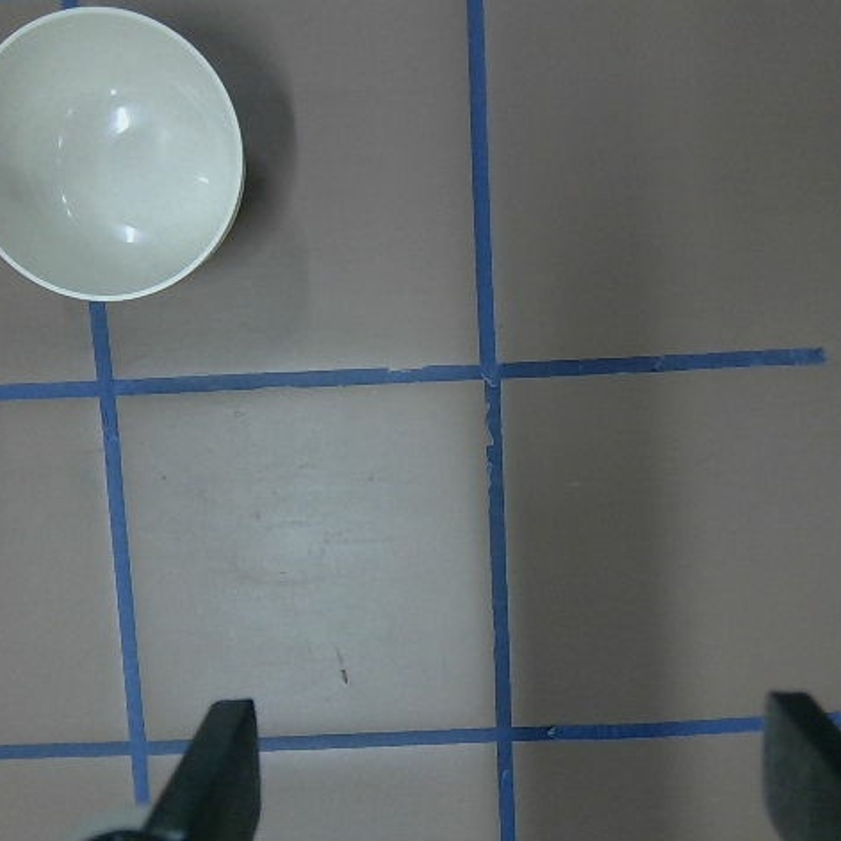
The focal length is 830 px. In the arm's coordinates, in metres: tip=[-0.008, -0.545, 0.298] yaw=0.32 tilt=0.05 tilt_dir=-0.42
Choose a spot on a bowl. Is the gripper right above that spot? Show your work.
Bowl: pixel (102, 141)
Where the gripper would land: (448, 440)
Gap right in the picture ≈ -0.178 m
Gap up in the picture ≈ 0.163 m
Picture right, in the arm's axes = (cos(yaw), sin(yaw)) = (cos(0.32), sin(0.32)) = (0.949, 0.315)
Picture up, in the arm's axes = (-sin(yaw), cos(yaw)) = (-0.315, 0.949)
Move = gap right × picture right + gap up × picture up = -0.178 × (0.949, 0.315) + 0.163 × (-0.315, 0.949) = (-0.220, 0.099) m
New position = tip + move = (-0.008, -0.545) + (-0.220, 0.099) = (-0.228, -0.446) m
Distance to move = √((-0.220)² + 0.099²) = 0.241 m
Lined up (within 0.02 m)? 0.241 ≥ 0.02, so no
